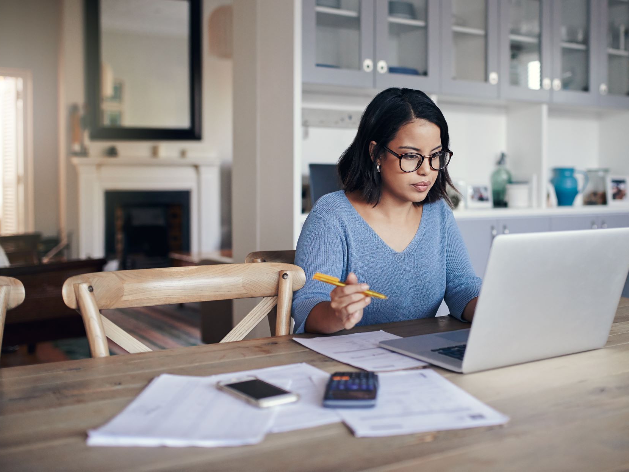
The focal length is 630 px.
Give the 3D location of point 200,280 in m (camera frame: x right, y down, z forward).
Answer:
(-0.22, 0.09, 1.24)

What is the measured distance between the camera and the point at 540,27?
3544 mm

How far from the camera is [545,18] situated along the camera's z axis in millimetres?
3551

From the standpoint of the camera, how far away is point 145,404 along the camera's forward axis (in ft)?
2.55

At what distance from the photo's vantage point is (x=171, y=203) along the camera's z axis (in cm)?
666

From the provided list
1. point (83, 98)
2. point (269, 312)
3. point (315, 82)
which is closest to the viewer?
point (269, 312)

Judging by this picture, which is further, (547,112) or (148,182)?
(148,182)

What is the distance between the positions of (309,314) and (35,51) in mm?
6565

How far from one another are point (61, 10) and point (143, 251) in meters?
2.59

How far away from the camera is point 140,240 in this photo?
6.60m

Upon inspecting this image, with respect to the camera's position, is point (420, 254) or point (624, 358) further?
point (420, 254)

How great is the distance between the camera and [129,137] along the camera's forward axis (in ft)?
21.0

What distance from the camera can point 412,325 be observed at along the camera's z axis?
4.23ft

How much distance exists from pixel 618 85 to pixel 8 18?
596 centimetres

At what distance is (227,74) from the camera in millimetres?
6773

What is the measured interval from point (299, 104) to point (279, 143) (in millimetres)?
196

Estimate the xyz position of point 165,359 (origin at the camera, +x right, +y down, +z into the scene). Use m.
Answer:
(-0.23, 0.19, 1.00)

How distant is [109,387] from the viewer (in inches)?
33.6

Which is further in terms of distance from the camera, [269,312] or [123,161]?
[123,161]

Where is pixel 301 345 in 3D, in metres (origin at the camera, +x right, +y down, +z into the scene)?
(-0.02, 0.19, 1.09)

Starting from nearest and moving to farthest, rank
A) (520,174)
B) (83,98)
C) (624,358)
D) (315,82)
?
(624,358) < (315,82) < (520,174) < (83,98)

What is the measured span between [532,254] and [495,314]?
0.10 metres

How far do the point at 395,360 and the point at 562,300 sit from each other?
0.27 metres
